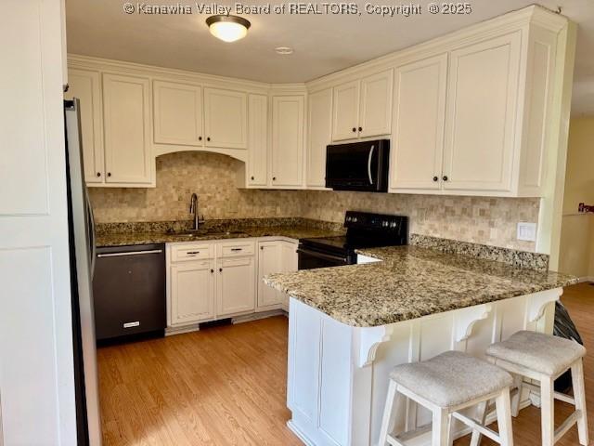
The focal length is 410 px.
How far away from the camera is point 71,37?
109 inches

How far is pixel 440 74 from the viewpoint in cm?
268

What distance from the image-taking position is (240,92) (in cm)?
393

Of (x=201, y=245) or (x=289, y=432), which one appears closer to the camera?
(x=289, y=432)

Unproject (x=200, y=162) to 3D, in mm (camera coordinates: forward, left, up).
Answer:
(4133, 986, 618)

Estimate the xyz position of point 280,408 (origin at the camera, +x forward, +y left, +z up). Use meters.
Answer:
(2.48, 0.10, -1.13)

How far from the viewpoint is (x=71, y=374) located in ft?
6.15

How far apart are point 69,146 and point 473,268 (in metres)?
2.24

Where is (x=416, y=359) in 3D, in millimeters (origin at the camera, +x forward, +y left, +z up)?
(1955, -574, -654)

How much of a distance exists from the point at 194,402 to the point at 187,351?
0.79 m

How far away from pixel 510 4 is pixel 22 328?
9.34ft

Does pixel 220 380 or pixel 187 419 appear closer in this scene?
pixel 187 419

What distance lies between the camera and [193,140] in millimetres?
3729

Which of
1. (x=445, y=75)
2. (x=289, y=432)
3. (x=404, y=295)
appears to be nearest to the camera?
(x=404, y=295)

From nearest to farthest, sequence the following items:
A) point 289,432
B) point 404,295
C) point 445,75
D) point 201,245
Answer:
point 404,295
point 289,432
point 445,75
point 201,245

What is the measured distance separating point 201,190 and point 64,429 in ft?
8.57

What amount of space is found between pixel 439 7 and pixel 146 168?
256cm

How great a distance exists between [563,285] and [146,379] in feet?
8.79

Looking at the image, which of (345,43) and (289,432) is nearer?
(289,432)

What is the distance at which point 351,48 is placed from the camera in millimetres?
2926

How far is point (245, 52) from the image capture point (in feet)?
10.0

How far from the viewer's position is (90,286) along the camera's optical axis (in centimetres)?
189

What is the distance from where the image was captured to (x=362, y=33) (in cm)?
262
